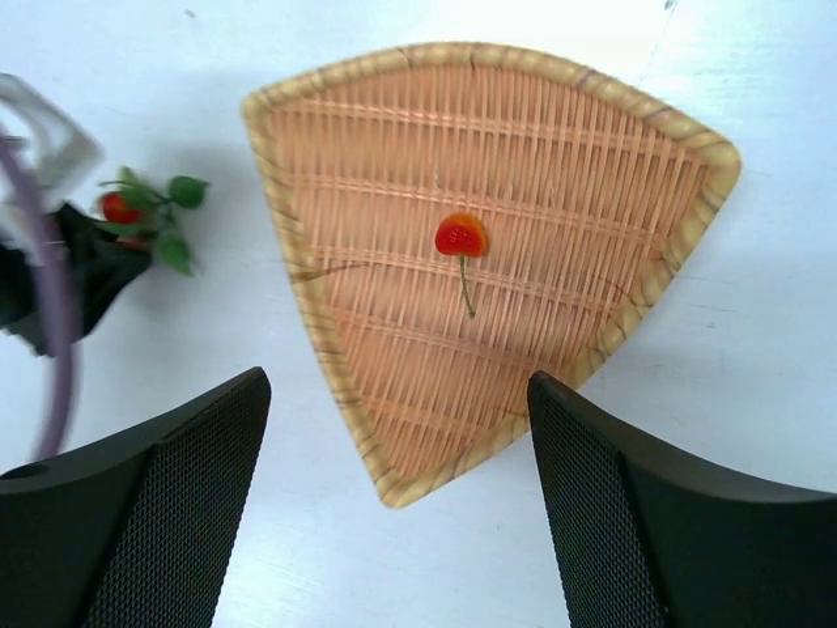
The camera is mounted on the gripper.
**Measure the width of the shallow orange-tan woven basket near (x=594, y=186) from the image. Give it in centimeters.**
approximately 21.8 cm

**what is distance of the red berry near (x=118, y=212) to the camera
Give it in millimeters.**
approximately 348 mm

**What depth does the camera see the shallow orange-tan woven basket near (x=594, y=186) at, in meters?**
approximately 0.238 m

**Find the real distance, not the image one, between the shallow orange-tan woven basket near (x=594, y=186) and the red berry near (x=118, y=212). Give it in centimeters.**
approximately 30.9 cm

